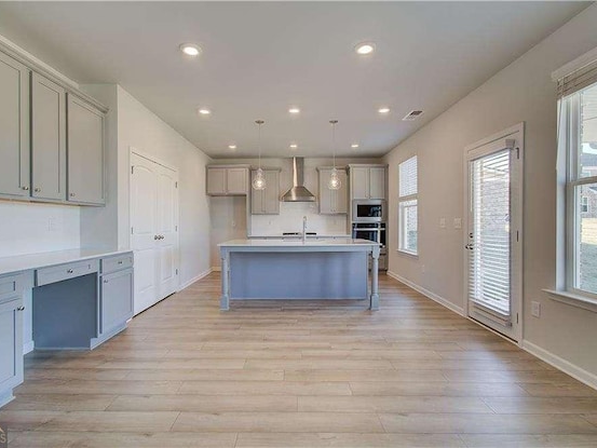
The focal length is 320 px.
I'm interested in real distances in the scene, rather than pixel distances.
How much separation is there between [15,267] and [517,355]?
3.96 m

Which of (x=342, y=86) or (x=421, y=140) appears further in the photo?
(x=421, y=140)

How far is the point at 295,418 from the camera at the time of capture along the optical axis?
1870mm

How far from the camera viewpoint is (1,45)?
2.15 meters

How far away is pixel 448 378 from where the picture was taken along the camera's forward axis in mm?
2378

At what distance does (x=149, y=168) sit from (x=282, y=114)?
76.7 inches

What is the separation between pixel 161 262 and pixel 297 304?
2059mm

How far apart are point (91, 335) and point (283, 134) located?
3989 millimetres

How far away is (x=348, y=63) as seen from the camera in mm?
2957

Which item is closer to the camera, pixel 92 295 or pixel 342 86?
pixel 92 295

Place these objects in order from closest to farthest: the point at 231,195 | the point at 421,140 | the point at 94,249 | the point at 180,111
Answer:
the point at 94,249
the point at 180,111
the point at 421,140
the point at 231,195

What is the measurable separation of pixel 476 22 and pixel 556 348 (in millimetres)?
2595

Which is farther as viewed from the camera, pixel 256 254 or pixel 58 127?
pixel 256 254

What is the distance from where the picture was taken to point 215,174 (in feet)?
22.5

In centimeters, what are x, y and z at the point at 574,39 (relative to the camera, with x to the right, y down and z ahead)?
(204, -137, 242)

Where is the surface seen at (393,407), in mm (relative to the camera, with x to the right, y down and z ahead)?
(591, 1151, 2003)

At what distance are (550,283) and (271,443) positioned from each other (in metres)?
2.48

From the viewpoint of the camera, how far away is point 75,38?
98.4 inches

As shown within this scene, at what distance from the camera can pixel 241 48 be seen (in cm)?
266

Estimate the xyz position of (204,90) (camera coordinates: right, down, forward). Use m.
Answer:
(-1.06, -1.50, 3.50)

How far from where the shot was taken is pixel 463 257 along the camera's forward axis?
388cm

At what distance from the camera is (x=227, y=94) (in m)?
3.64

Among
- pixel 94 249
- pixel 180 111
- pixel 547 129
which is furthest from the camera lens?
pixel 180 111
